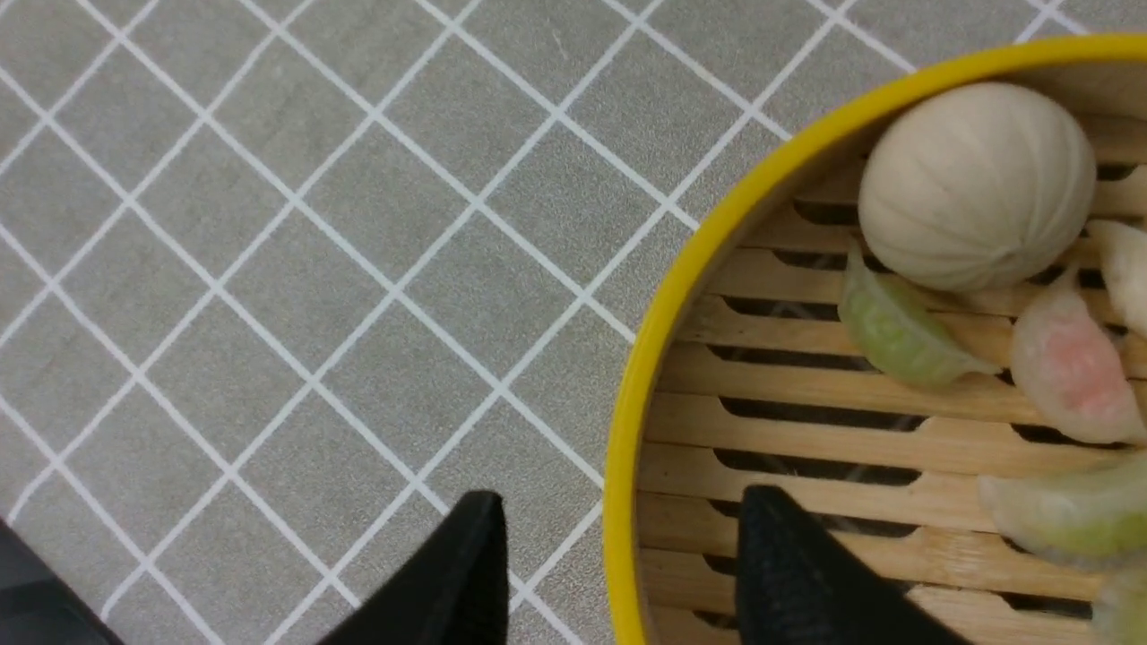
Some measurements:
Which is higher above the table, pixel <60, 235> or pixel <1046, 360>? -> pixel <1046, 360>
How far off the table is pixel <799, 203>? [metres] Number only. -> 0.024
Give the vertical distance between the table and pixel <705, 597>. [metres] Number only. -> 0.026
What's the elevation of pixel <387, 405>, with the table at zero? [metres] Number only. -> 0.000
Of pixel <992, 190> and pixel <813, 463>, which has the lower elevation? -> pixel <813, 463>
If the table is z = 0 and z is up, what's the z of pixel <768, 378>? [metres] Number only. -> 0.023
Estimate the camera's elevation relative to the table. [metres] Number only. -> 0.253
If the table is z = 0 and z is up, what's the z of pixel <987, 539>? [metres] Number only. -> 0.025
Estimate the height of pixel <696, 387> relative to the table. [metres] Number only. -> 0.025
